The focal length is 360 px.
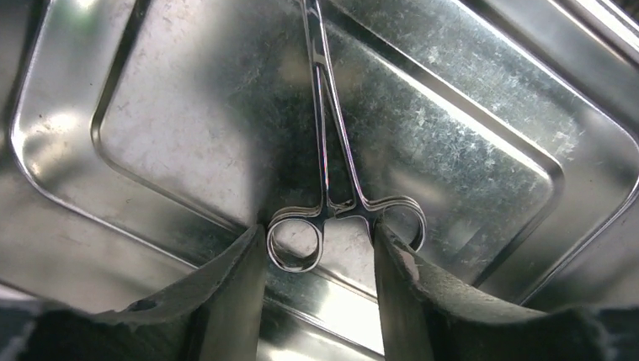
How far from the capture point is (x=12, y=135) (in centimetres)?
14.1

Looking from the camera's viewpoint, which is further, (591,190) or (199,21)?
(591,190)

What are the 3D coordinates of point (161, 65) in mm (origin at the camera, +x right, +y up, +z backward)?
(-58, 42, -134)

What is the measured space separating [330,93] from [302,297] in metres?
0.096

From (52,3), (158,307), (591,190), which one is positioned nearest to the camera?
(158,307)

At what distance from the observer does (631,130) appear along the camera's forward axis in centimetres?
14.1

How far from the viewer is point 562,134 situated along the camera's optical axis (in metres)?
0.142

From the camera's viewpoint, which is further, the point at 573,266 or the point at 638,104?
the point at 573,266

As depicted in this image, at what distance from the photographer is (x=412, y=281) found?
0.286ft

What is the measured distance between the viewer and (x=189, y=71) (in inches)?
5.28

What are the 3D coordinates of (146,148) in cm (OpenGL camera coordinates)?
(-6.9, 1.3, -14.6)

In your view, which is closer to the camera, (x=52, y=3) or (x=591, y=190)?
(x=52, y=3)

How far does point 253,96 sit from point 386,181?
0.204 ft

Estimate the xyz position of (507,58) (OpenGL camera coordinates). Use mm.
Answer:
(68, 44, -132)

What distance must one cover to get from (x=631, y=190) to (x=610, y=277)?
0.149 ft

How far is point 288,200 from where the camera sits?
6.06 inches

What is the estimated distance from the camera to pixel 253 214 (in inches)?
6.18

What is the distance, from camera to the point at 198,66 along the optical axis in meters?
0.134

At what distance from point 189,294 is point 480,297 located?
6.2 centimetres

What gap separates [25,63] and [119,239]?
0.249 ft

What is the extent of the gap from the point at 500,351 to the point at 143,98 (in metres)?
0.140

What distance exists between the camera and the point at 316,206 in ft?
0.506

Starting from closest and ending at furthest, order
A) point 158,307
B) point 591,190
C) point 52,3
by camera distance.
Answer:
point 158,307 → point 52,3 → point 591,190
